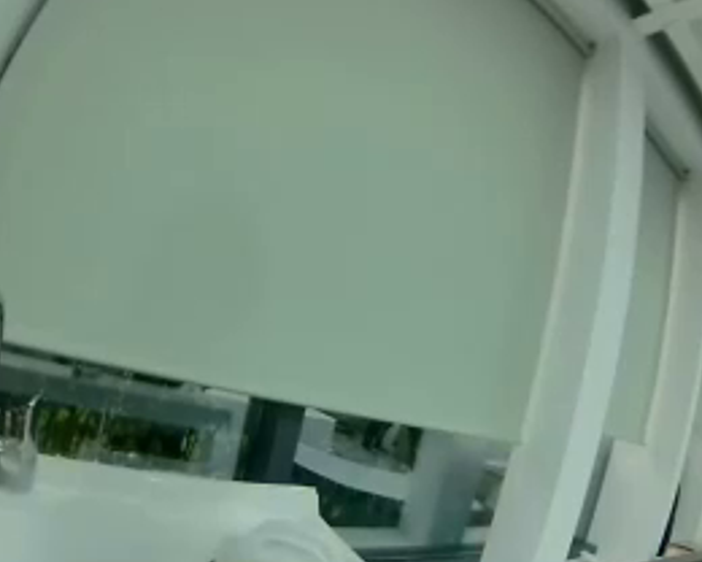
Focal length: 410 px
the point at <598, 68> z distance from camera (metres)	1.4
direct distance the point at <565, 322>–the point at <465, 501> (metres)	0.8
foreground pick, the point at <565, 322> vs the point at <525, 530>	point at <525, 530>
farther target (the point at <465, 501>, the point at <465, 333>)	point at <465, 501>
